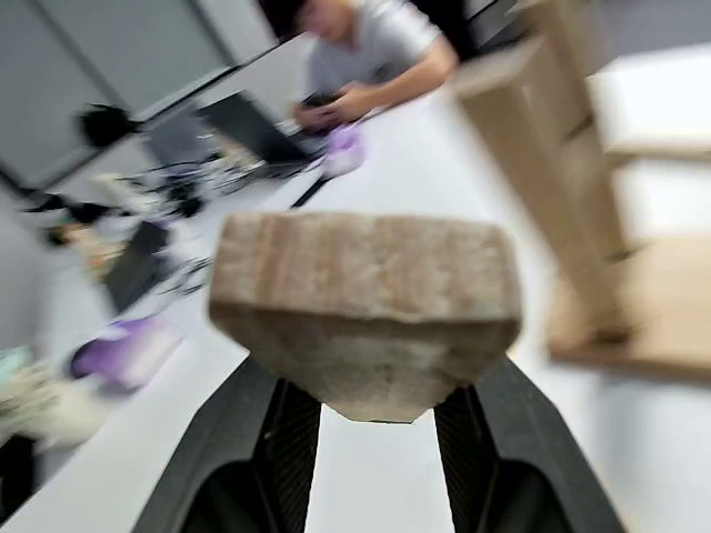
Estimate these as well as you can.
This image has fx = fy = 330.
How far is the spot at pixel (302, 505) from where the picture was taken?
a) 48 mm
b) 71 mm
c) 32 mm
b
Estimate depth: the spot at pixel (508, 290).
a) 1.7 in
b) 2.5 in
a
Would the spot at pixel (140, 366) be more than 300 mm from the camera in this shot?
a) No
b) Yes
b
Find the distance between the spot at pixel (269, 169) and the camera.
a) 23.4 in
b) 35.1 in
b
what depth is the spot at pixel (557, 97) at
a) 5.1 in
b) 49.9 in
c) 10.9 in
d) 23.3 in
a
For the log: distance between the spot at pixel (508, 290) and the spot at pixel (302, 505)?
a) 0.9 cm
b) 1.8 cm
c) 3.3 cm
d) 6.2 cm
d
